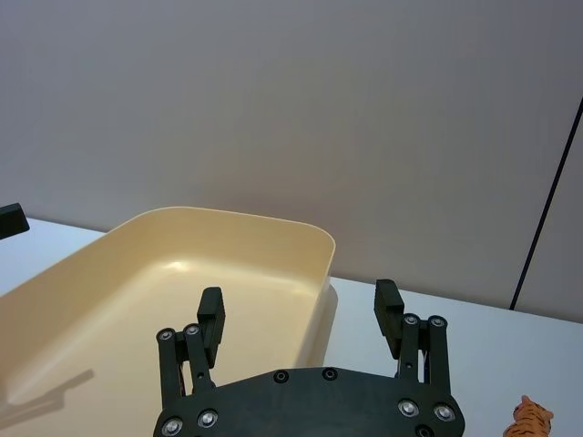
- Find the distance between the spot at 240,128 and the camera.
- ~42.4 centimetres
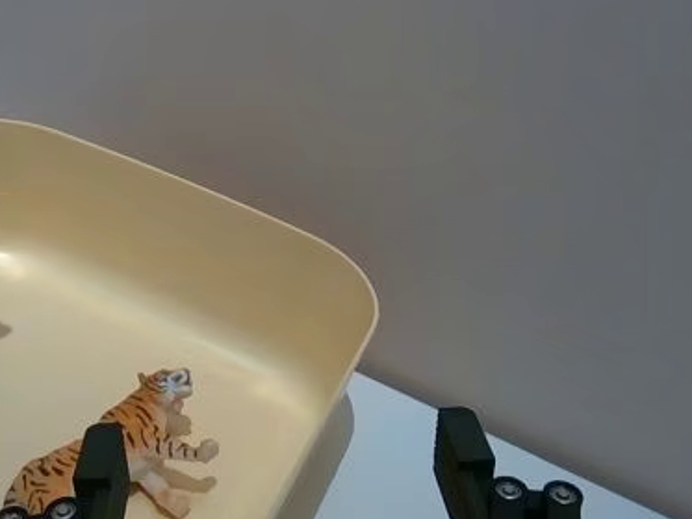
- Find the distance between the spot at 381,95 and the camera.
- ~33.3 centimetres
